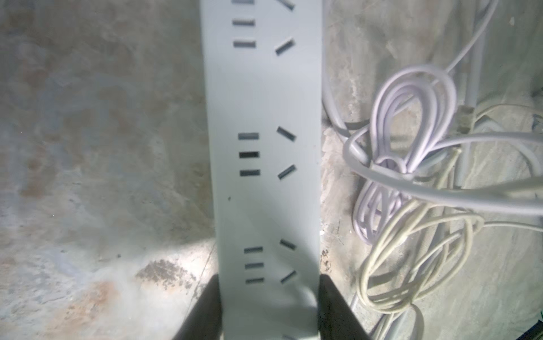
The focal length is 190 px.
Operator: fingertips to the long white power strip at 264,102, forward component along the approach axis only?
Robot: 9 millimetres
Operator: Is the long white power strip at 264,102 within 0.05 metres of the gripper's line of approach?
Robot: No
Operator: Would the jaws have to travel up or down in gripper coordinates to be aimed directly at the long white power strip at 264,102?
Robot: Up
